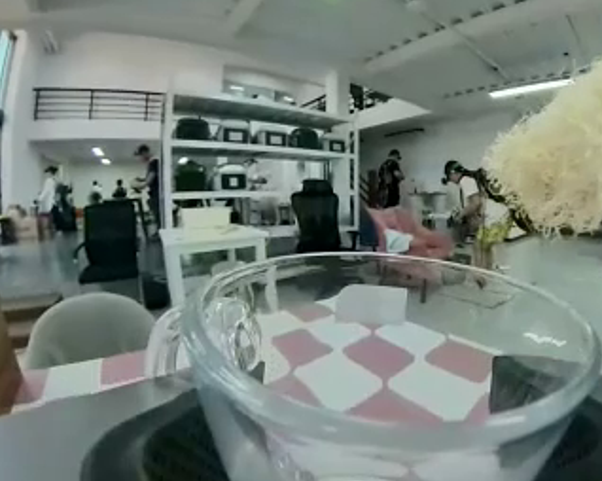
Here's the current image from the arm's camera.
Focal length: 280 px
Depth estimate for the surface at (211, 33), please.
Options: 30.2 feet | 16.2 feet | 8.7 feet | 56.3 feet
8.7 feet
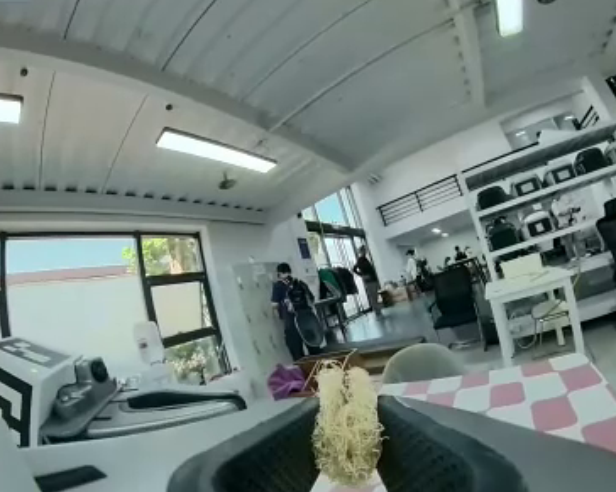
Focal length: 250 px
Depth estimate for the surface at (396, 183), please.
Options: 17.5 feet | 2.3 feet | 8.9 feet | 4.5 feet
17.5 feet
